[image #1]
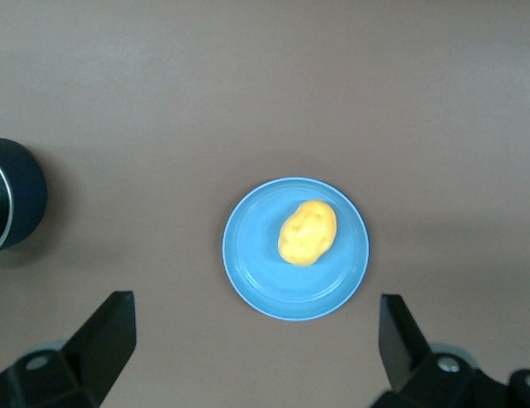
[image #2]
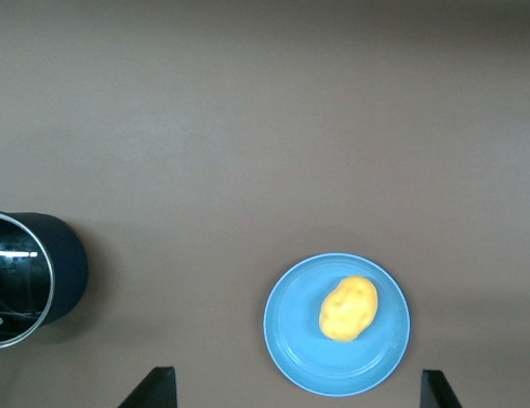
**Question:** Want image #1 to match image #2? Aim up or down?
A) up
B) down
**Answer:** A) up

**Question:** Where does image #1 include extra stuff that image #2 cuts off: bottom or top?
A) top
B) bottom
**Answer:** B) bottom

